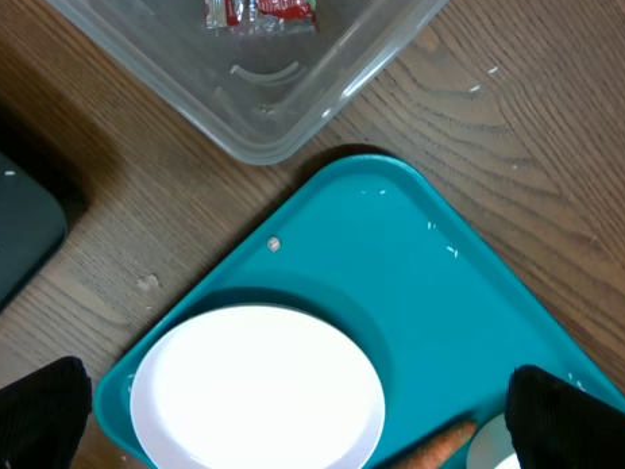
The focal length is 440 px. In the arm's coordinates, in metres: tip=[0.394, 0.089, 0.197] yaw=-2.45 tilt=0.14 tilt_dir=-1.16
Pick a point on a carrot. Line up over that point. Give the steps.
Carrot: pixel (438, 449)
Going straight down, the gripper lands at: (286, 181)
Error right in the picture ≈ 0.119 m
Error up in the picture ≈ -0.210 m
Picture right, in the arm's axes = (cos(yaw), sin(yaw)) = (cos(-2.45), sin(-2.45)) = (-0.770, -0.638)
Picture up, in the arm's axes = (-sin(yaw), cos(yaw)) = (0.638, -0.770)
Move = error right · picture right + error up · picture up = 0.119 · (-0.770, -0.638) + (-0.210) · (0.638, -0.770) = (-0.226, 0.086) m
Goal = tip + move = (0.394, 0.089) + (-0.226, 0.086) = (0.168, 0.175) m
Length of the move = √((-0.226)² + 0.086²) = 0.242 m
Lined up before moving (within 0.02 m)? 0.242 ≥ 0.02, so no
